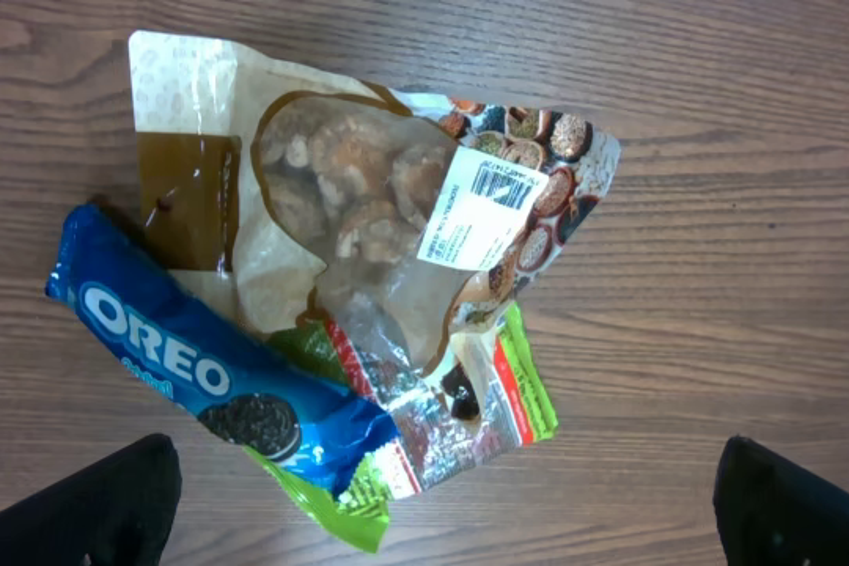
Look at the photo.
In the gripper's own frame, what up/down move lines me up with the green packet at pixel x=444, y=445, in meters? 0.14 down
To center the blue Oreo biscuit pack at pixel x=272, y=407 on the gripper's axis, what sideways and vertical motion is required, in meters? 0.08 to the left / 0.08 down
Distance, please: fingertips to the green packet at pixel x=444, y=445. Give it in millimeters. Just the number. 201
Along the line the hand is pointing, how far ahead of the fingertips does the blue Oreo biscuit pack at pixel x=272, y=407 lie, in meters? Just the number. 0.11
